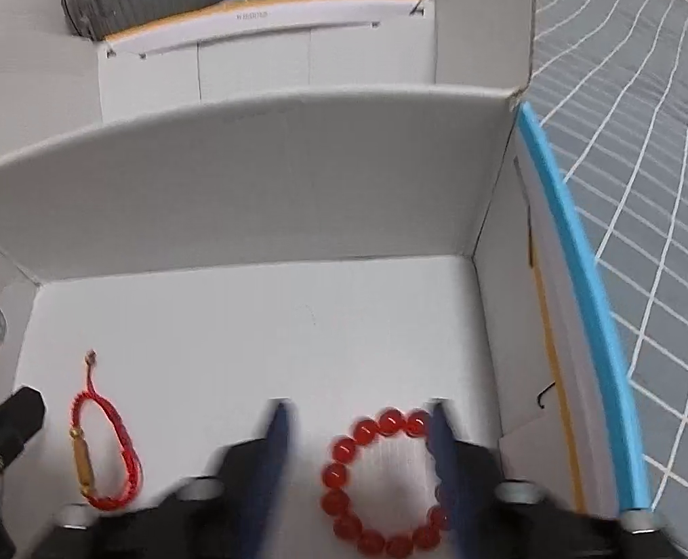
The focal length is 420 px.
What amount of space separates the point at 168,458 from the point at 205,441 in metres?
0.025

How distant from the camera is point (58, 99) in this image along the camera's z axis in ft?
0.955

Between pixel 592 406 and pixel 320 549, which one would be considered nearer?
pixel 592 406

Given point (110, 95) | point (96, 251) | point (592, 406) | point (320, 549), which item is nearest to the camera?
point (592, 406)

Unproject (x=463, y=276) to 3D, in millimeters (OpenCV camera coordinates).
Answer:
(72, -2, 245)

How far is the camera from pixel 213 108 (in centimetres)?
16.1

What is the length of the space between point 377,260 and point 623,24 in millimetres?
737

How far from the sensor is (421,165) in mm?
191

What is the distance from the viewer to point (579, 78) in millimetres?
417

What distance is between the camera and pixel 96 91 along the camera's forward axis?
35.2 centimetres

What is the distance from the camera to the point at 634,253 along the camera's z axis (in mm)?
255

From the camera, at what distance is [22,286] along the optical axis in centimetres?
25.0

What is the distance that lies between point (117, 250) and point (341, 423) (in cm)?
17.7

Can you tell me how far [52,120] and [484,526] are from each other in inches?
16.12

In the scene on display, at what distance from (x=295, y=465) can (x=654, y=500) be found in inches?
8.02

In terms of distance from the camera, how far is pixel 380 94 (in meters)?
0.158

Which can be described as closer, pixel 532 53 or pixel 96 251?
pixel 532 53

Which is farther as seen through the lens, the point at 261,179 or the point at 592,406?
the point at 261,179

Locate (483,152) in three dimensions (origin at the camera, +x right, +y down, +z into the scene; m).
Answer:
(0.064, -0.060, 0.181)

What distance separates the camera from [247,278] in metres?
0.256

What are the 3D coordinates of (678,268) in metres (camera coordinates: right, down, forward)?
(0.256, -0.014, 0.246)

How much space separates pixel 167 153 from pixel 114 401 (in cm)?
14.9

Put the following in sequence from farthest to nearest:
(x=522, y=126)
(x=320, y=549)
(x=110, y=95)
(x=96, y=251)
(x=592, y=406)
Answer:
(x=110, y=95)
(x=96, y=251)
(x=320, y=549)
(x=522, y=126)
(x=592, y=406)
